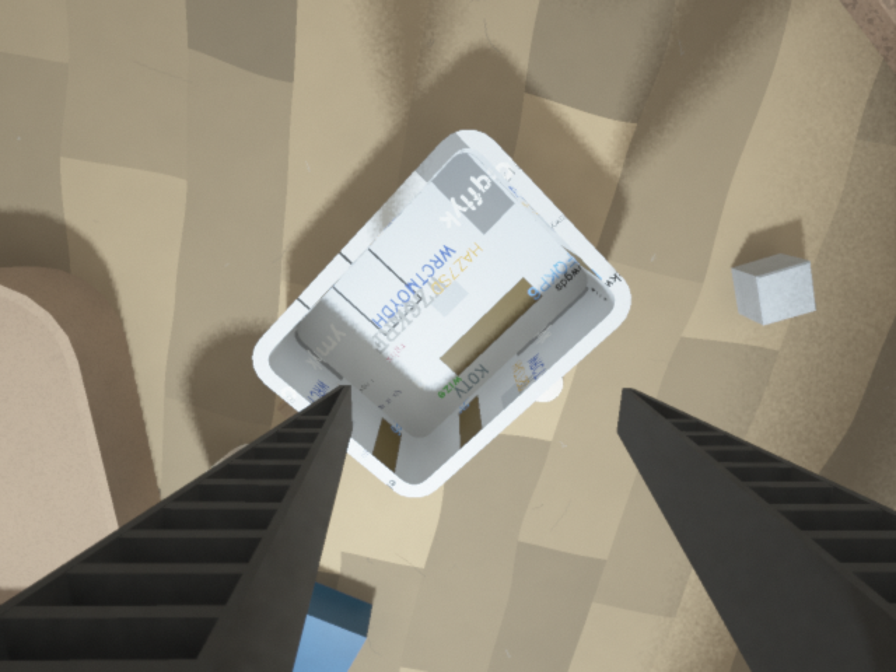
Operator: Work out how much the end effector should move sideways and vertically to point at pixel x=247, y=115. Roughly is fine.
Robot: You'd go 4 inches to the left and 4 inches up.
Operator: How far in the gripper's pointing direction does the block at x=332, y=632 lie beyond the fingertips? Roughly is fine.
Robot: Roughly 3 inches.
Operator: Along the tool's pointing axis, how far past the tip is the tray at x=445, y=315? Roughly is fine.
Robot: Around 4 inches to go.
